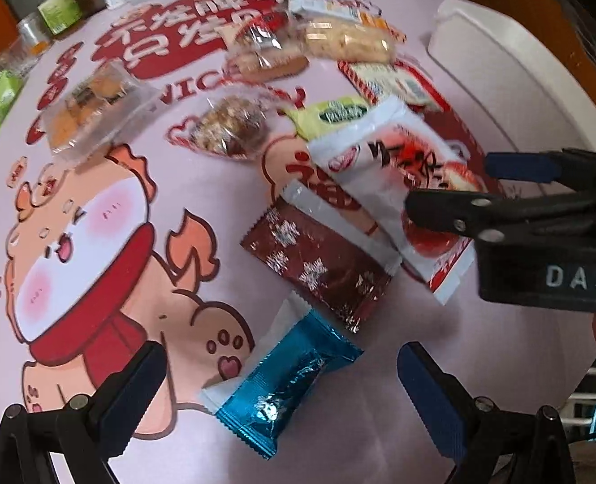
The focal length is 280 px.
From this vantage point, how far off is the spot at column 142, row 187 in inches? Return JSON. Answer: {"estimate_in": 6.5}
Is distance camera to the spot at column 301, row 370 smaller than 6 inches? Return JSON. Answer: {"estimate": true}
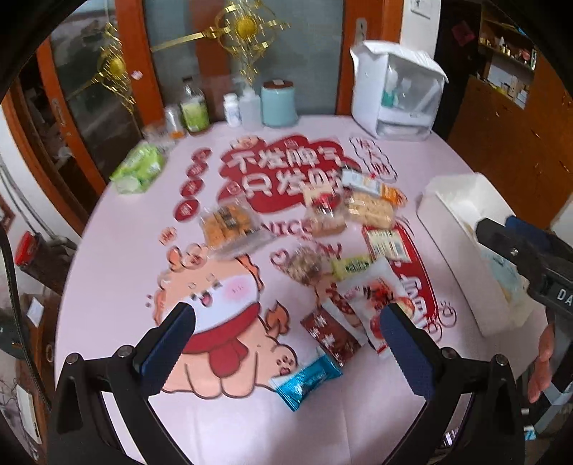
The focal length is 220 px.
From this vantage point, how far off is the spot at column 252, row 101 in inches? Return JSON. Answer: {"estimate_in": 19.8}
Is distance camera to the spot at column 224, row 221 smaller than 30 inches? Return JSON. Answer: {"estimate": true}
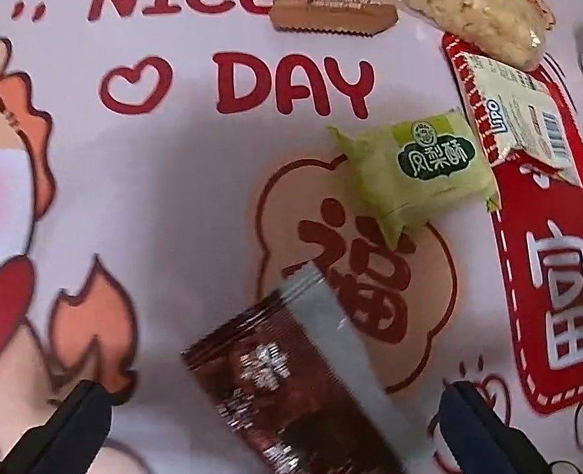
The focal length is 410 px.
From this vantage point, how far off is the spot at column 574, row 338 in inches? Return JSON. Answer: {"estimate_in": 6.2}
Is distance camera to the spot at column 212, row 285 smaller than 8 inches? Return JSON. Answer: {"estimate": true}
